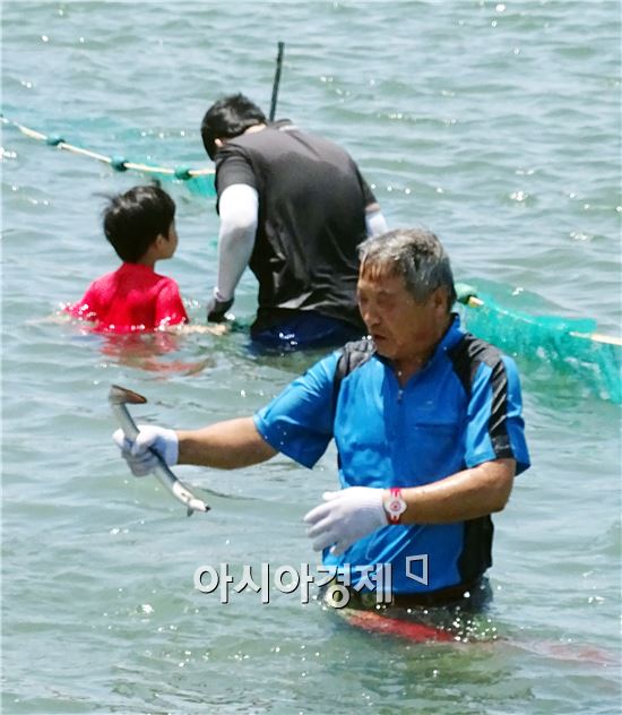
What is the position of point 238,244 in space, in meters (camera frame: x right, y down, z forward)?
(-0.33, -0.50, 14.00)

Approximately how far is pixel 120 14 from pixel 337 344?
16211mm

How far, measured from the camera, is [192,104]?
83.3 feet

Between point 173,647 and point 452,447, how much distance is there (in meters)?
1.48

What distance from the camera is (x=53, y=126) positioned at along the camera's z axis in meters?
23.9

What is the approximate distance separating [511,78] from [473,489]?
58.5 feet

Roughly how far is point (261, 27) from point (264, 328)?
14.7 meters

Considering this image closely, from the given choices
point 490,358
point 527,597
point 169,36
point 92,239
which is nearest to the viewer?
point 490,358

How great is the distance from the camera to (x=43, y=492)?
1212 centimetres

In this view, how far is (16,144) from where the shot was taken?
22.6 meters

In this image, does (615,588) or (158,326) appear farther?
(158,326)

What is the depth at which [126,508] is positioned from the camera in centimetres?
1184

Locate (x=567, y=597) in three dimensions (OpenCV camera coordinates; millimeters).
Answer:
(876, 822, 10685)

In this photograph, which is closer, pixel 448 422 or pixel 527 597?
pixel 448 422

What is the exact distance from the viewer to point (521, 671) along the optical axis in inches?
362

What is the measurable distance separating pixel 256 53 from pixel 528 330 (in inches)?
533

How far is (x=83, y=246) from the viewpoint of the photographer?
61.0ft

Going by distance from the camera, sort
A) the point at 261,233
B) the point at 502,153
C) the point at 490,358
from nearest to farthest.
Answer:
the point at 490,358
the point at 261,233
the point at 502,153

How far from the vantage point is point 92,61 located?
27.7 metres

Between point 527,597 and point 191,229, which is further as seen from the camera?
point 191,229

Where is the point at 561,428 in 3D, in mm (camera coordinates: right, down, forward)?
(1104, 311, 13772)

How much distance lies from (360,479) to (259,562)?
2.21 m

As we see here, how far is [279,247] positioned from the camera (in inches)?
560
